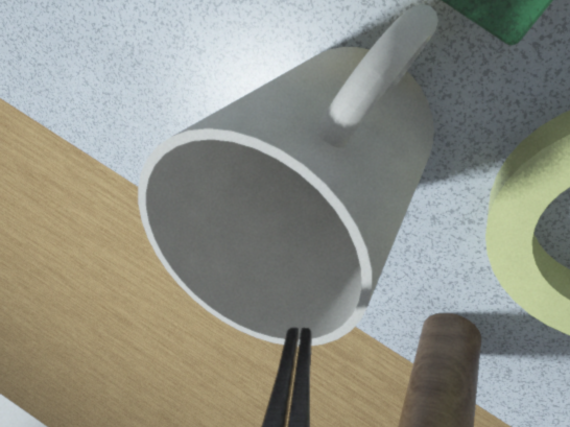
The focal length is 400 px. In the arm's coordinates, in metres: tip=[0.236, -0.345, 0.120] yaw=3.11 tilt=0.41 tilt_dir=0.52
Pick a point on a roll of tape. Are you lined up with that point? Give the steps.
Roll of tape: pixel (539, 182)
Spot straight below the gripper: (394, 163)
Gap right in the picture ≈ 0.064 m
Gap up in the picture ≈ 0.015 m, ignoring height (the point only appears below the landing spot because of the viewpoint)
Picture right, in the arm's axes = (cos(yaw), sin(yaw)) = (cos(3.11), sin(3.11)) = (-1.000, 0.032)
Picture up, in the arm's axes = (-sin(yaw), cos(yaw)) = (-0.032, -1.000)
Move = gap right * picture right + gap up * picture up = 0.064 * (-1.000, 0.032) + 0.015 * (-0.032, -1.000) = (-0.064, -0.013) m
Goal = tip + move = (0.236, -0.345) + (-0.064, -0.013) = (0.172, -0.358) m
Length of the move = sqrt((-0.064)^2 + (-0.013)^2) = 0.065 m
Lined up (within 0.02 m)? 0.065 >= 0.02, so no
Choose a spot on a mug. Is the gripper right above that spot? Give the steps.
Mug: pixel (269, 214)
Spot straight below the gripper: (394, 163)
Gap right in the picture ≈ -0.049 m
Gap up in the picture ≈ -0.016 m
Picture right, in the arm's axes = (cos(yaw), sin(yaw)) = (cos(3.11), sin(3.11)) = (-1.000, 0.032)
Picture up, in the arm's axes = (-sin(yaw), cos(yaw)) = (-0.032, -1.000)
Move = gap right * picture right + gap up * picture up = -0.049 * (-1.000, 0.032) + (-0.016) * (-0.032, -1.000) = (0.050, 0.014) m
Goal = tip + move = (0.236, -0.345) + (0.050, 0.014) = (0.286, -0.331) m
Length of the move = sqrt(0.050^2 + 0.014^2) = 0.052 m
Lined up (within 0.02 m)? 0.052 >= 0.02, so no
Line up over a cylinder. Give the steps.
Cylinder: pixel (443, 381)
Spot straight below the gripper: (394, 163)
Gap right in the picture ≈ 0.046 m
Gap up in the picture ≈ -0.097 m
Picture right, in the arm's axes = (cos(yaw), sin(yaw)) = (cos(3.11), sin(3.11)) = (-1.000, 0.032)
Picture up, in the arm's axes = (-sin(yaw), cos(yaw)) = (-0.032, -1.000)
Move = gap right * picture right + gap up * picture up = 0.046 * (-1.000, 0.032) + (-0.097) * (-0.032, -1.000) = (-0.043, 0.098) m
Goal = tip + move = (0.236, -0.345) + (-0.043, 0.098) = (0.193, -0.247) m
Length of the move = sqrt((-0.043)^2 + 0.098^2) = 0.107 m
Lined up to begin with (within 0.02 m)? 0.107 >= 0.02, so no
